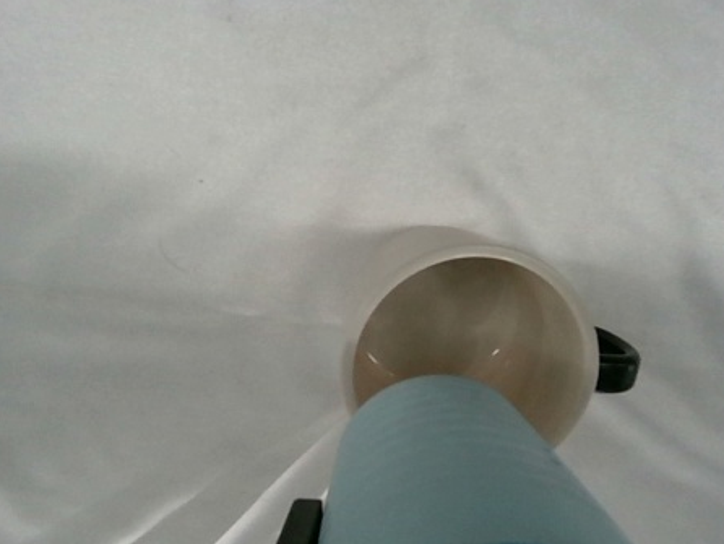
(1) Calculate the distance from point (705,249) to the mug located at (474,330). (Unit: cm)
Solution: 12.1cm
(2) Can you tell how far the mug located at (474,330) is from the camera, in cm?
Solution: 29.5cm
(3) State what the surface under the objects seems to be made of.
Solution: It seems to be made of fabric.
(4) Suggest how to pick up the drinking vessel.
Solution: Grip it by its handle.
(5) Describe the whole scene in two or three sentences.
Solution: A pale, cream-coloured mug with a black handle sits on a wrinkled white cloth, seen from above. A smooth blue-grey rounded object reaches in from the bottom edge and covers part of the mug, with a small black piece beside it.
